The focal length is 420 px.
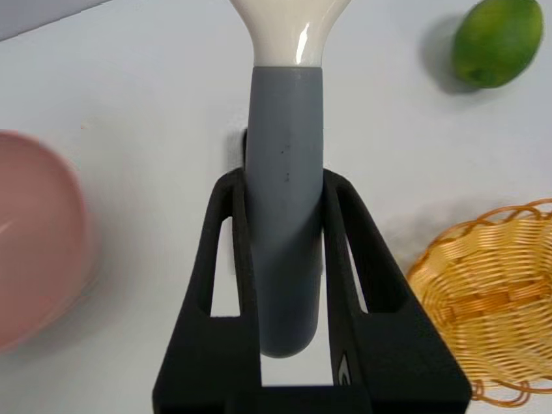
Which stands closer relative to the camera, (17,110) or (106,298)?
(106,298)

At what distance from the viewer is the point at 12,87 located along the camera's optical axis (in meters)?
0.36

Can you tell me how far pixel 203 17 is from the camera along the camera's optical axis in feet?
1.27

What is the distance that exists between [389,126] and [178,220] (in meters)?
0.20

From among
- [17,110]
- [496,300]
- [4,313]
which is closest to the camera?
[4,313]

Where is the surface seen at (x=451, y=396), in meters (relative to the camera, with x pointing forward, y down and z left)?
(0.064, 0.028, -0.026)

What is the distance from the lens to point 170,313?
1.058 ft

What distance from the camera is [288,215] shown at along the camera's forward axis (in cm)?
10.9

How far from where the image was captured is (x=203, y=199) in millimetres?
345

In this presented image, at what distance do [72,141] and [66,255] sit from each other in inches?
4.01

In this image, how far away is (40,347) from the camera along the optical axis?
310mm

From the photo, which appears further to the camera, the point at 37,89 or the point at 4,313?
the point at 37,89

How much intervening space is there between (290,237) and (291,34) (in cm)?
5.1

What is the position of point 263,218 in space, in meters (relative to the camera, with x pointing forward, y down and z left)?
(0.110, 0.003, 0.003)

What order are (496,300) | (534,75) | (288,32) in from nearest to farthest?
(288,32), (496,300), (534,75)

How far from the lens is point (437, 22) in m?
0.40

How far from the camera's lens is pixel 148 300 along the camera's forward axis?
323 mm

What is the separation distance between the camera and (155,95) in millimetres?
365

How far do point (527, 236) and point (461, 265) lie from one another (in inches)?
2.23

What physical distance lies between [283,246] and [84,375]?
0.27 metres

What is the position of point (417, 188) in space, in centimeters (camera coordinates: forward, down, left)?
(36.0, -1.5, -11.8)

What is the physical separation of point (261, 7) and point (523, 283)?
31.5 centimetres

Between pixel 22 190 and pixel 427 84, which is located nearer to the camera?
pixel 22 190
